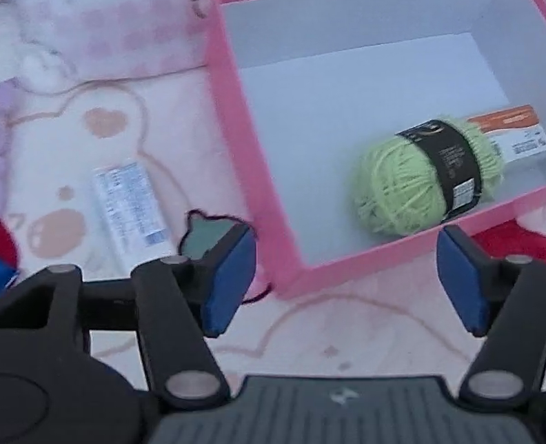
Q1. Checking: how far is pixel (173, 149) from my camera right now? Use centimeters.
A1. About 40.6 cm

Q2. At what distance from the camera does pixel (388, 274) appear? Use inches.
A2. About 15.6 in

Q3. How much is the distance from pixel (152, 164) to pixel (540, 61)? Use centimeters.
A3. About 35.1 cm

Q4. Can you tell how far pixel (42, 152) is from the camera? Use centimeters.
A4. About 38.8 cm

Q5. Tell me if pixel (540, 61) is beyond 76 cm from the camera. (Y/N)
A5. N

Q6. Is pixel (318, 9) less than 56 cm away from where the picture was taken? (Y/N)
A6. Y

